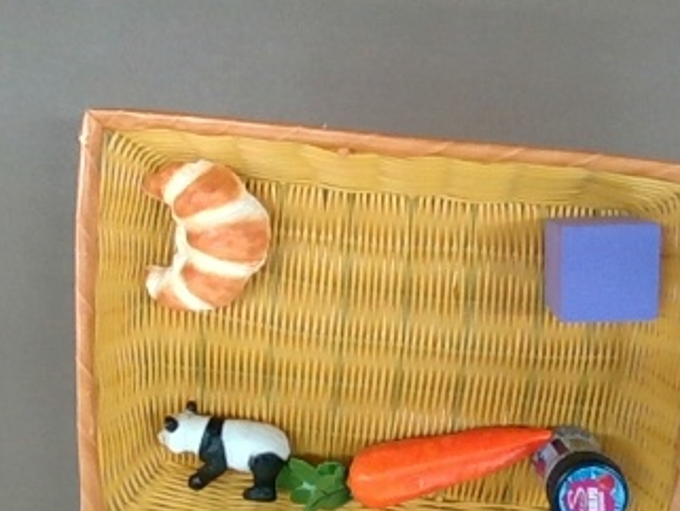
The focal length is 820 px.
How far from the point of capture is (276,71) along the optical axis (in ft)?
1.85

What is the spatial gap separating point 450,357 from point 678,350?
0.15m

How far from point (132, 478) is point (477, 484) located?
24.2cm

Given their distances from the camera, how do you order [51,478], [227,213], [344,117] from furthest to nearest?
[51,478]
[344,117]
[227,213]

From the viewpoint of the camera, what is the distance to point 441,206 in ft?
1.84

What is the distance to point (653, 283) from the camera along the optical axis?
0.49 m

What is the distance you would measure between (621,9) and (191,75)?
29.4cm

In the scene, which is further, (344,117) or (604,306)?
(344,117)

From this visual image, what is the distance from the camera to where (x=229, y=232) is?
52.5 cm

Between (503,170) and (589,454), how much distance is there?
185 mm

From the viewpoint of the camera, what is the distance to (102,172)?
20.77 inches

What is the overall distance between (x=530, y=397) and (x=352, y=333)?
13.3cm

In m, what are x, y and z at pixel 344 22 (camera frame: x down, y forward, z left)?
(-0.157, 0.556, -0.003)

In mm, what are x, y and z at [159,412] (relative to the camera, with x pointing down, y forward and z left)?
(111, 587, 127)

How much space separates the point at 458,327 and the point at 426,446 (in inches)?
3.35

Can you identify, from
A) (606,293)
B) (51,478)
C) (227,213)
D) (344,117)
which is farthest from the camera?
(51,478)

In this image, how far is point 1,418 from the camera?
0.61 metres

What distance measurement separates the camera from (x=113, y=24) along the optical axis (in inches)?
22.32

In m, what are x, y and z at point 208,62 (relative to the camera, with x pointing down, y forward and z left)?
(-0.131, 0.566, 0.089)

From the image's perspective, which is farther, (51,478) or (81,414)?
(51,478)

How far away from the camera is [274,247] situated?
1.875 ft

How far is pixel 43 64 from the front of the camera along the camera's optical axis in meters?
0.57

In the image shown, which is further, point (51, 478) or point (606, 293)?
point (51, 478)
